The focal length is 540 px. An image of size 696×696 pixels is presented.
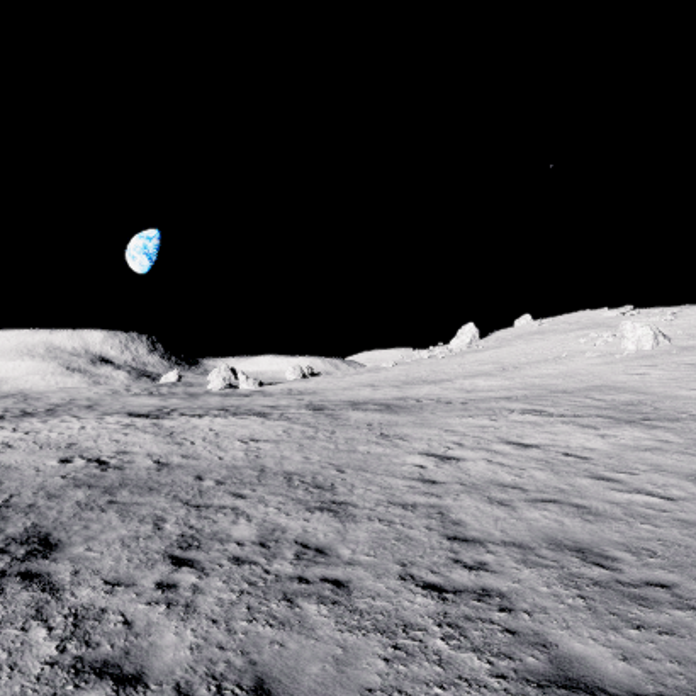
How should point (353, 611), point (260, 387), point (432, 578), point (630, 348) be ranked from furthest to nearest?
point (260, 387) > point (630, 348) > point (432, 578) > point (353, 611)

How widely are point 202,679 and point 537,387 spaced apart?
108 feet

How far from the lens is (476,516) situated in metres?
10.7

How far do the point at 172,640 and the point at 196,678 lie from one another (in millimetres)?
797

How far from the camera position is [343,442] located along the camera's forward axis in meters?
19.5

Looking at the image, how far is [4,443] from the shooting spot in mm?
20541

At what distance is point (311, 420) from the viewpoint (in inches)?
1032

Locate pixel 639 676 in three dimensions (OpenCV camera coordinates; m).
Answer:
(2.56, 2.88, 5.49)

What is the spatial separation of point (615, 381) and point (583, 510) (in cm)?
2556

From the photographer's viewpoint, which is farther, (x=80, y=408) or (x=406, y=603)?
(x=80, y=408)

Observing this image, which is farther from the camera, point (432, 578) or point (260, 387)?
point (260, 387)

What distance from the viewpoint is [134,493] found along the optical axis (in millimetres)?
12607

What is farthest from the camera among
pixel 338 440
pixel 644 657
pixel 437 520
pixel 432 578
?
pixel 338 440

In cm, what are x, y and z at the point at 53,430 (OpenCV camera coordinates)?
(-1349, 370, 2464)

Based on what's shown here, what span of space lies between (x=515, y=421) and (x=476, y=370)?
26.2 meters

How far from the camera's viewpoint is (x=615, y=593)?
737 cm

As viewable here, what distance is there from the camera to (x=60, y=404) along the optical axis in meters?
45.3

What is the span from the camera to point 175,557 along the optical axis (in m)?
8.39

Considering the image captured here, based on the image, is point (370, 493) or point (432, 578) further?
point (370, 493)

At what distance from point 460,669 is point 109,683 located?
315cm

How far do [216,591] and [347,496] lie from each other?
531 centimetres

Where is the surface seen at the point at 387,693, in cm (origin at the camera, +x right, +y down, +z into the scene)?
(31, 288, 509)

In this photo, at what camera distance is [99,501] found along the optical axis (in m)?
11.8
